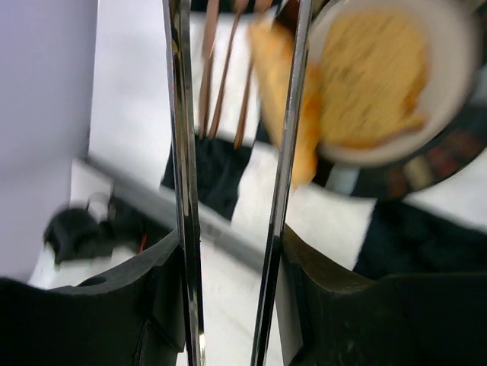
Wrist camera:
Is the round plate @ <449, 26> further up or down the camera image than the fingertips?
up
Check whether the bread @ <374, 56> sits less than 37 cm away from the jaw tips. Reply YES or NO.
YES
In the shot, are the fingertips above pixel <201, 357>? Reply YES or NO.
YES
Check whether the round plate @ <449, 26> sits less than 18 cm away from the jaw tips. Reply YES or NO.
NO
